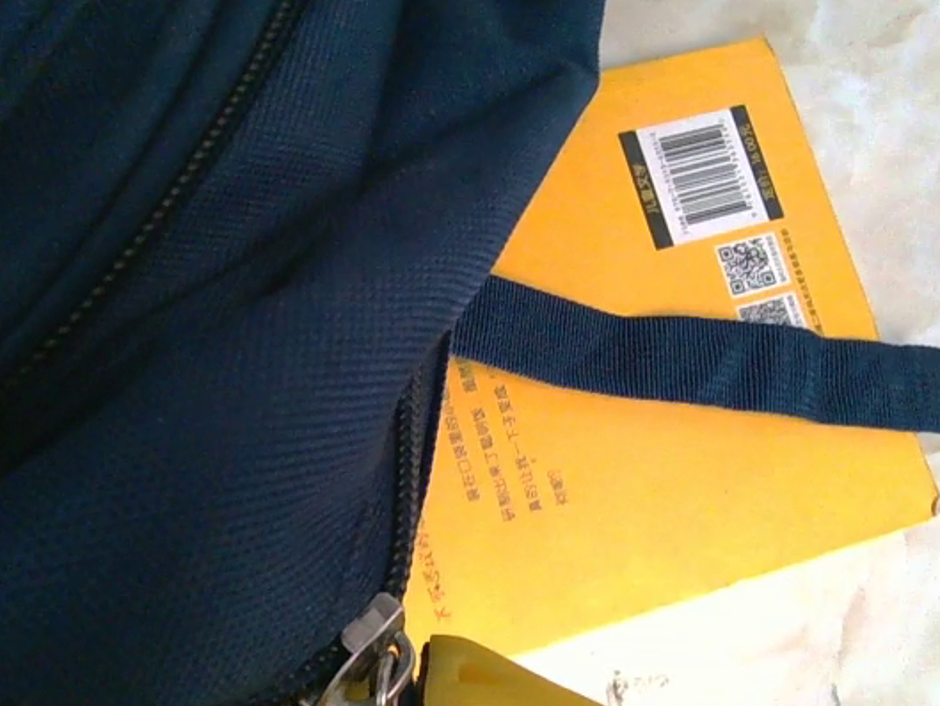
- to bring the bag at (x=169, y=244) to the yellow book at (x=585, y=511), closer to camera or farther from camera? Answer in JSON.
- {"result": "farther"}
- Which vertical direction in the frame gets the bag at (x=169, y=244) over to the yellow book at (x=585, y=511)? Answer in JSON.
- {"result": "down"}
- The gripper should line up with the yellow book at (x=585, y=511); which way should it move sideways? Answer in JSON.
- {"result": "right"}
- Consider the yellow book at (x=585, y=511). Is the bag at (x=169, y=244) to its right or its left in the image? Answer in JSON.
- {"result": "left"}
